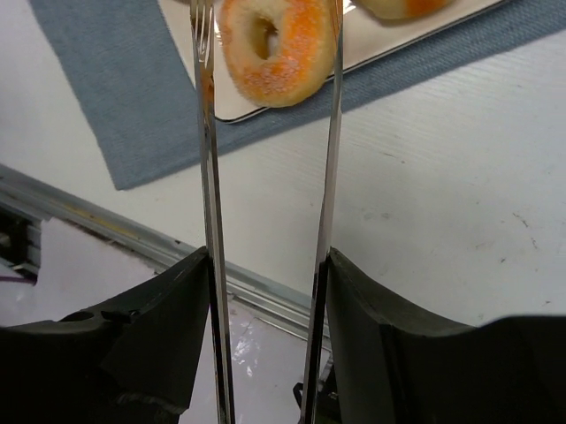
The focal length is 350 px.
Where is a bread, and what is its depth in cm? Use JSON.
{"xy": [274, 53], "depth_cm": 22.4}
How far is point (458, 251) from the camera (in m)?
0.290
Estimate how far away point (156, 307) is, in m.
0.083
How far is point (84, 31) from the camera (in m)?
0.319
